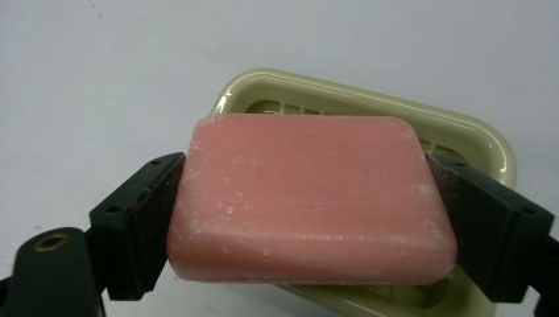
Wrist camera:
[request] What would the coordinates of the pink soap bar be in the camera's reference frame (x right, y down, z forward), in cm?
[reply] 0.8, 1.3, 7.5
